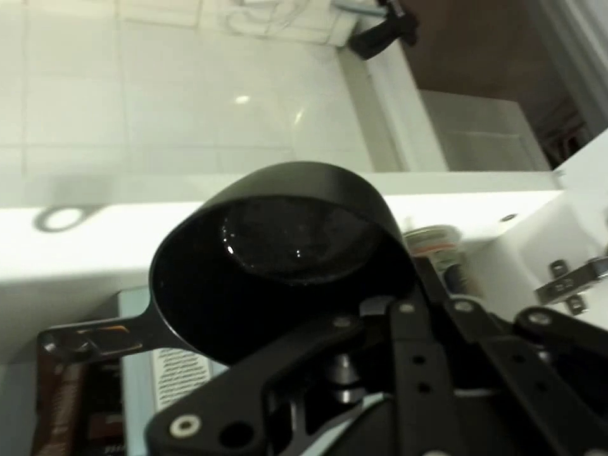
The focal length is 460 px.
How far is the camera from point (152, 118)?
0.636 metres

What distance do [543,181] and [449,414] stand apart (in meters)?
0.377

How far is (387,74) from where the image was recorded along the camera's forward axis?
80.0cm

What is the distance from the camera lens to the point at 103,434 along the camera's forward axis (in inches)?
14.97

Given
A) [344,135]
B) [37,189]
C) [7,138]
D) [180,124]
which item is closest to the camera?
[37,189]

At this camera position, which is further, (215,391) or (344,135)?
(344,135)

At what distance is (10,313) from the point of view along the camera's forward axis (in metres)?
0.347

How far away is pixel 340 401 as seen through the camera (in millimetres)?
122

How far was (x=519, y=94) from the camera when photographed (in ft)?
8.741

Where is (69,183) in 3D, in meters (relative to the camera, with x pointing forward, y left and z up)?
(0.249, 0.122, 0.023)

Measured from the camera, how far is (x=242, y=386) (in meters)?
0.096

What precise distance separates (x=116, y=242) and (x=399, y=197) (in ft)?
0.631

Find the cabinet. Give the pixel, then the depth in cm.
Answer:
(14, 247), 26.9 cm

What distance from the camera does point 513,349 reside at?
0.323ft

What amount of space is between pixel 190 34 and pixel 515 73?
2.271 meters

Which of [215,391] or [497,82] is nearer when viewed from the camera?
[215,391]

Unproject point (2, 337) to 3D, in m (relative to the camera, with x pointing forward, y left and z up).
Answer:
(0.387, 0.242, -0.088)

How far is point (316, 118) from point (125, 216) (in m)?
0.522

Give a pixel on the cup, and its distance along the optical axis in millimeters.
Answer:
(306, 240), 194 millimeters

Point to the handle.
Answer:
[109,335]
